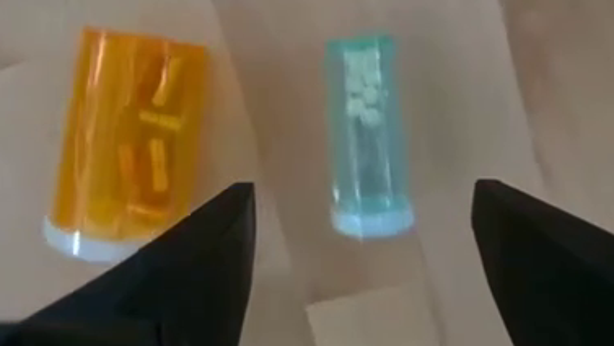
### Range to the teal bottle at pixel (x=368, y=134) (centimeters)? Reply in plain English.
In camera coordinates, the teal bottle at pixel (x=368, y=134) has a depth of 18.7 centimeters.

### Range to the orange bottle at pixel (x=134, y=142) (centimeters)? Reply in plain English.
In camera coordinates, the orange bottle at pixel (x=134, y=142) has a depth of 16.3 centimeters.

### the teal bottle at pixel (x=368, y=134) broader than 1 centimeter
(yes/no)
Yes

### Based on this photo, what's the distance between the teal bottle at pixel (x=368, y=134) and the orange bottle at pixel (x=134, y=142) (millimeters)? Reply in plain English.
Straight-line distance, the teal bottle at pixel (x=368, y=134) to the orange bottle at pixel (x=134, y=142): 79 millimeters.

